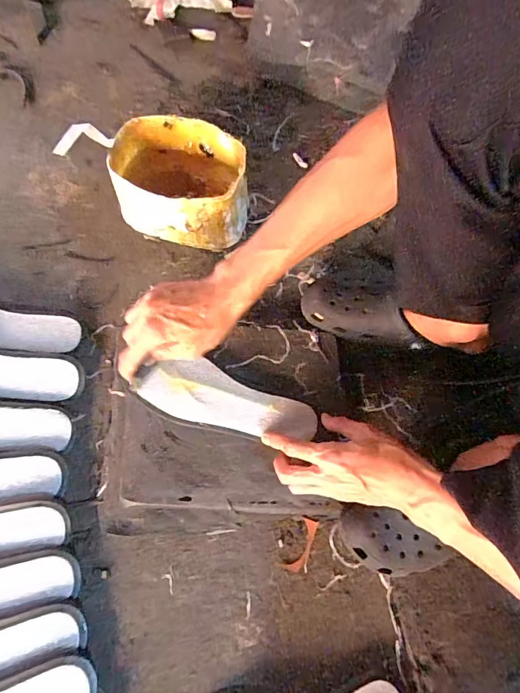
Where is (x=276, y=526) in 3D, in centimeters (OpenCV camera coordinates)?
(2.1, 22.4, 50.9)

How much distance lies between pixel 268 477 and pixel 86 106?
0.745 m

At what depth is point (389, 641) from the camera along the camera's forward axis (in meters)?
0.469

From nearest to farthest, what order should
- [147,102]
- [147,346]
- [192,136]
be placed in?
1. [147,346]
2. [192,136]
3. [147,102]

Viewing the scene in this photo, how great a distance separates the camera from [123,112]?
0.785m

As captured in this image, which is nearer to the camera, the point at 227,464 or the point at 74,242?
the point at 227,464

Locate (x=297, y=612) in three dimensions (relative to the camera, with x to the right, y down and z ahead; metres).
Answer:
(0.044, 0.312, 0.479)

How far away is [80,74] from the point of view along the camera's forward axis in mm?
762

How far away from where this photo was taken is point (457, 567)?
0.486 metres

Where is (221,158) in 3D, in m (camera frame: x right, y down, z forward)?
(-0.057, -0.279, 0.609)

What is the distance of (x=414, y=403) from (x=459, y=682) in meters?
0.306

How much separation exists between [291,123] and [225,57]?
0.198m

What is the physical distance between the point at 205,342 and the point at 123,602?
0.319m

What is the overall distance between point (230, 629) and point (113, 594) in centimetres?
14.2

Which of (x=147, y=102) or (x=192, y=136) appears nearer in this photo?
(x=192, y=136)

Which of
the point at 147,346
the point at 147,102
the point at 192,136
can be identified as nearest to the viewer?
the point at 147,346

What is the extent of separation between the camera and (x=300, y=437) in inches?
19.49

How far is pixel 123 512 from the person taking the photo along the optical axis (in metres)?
0.504

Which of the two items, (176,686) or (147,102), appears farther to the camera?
(147,102)

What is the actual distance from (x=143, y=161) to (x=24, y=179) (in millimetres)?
243

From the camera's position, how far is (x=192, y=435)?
514mm

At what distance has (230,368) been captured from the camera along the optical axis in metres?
0.546

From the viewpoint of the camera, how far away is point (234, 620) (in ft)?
1.564
